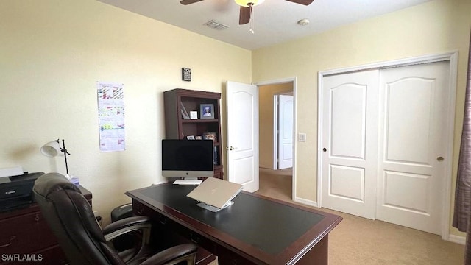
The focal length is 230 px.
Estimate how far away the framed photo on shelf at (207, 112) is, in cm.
320.1
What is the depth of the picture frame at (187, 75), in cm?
318.8
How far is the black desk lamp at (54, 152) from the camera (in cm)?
197.8
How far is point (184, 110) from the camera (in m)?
2.945
